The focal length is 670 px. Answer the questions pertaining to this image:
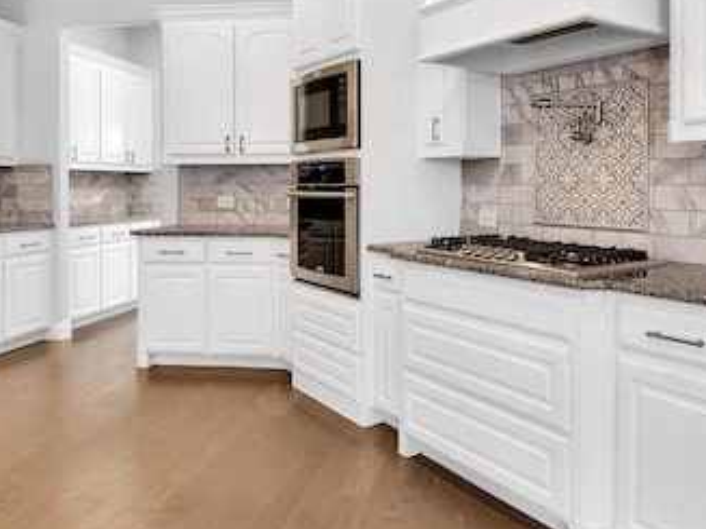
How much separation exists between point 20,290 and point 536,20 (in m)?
4.27

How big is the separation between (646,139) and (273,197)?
308 centimetres

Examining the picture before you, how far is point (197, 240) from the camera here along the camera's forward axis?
4.43 metres

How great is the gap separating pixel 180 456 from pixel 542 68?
2.40 metres

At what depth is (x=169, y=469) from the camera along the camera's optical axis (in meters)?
3.05

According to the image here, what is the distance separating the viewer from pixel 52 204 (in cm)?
536

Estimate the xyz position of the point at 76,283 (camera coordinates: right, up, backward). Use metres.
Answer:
(-2.16, -0.12, -5.64)

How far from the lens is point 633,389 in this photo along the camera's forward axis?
1.95 metres

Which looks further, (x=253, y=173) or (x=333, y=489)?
(x=253, y=173)

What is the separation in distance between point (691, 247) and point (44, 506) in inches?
102

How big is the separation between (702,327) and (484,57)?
1.63 metres

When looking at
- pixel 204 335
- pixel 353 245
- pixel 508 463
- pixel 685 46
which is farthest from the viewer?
pixel 204 335

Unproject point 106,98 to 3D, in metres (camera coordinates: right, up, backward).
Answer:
(-2.18, 1.51, -6.14)

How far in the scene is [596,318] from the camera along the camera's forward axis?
2015mm

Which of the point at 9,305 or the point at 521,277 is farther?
the point at 9,305

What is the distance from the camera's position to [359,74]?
10.7 feet

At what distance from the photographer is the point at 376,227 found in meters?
3.34

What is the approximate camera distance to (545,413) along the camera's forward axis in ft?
7.25

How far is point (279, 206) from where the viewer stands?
5024mm

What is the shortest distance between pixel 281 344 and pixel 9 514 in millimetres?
1877

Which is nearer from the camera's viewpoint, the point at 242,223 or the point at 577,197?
the point at 577,197

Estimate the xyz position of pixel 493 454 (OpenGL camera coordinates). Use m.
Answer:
(0.52, -0.68, -2.46)

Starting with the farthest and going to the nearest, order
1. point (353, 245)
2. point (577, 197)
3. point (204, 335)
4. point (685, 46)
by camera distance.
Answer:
point (204, 335), point (353, 245), point (577, 197), point (685, 46)
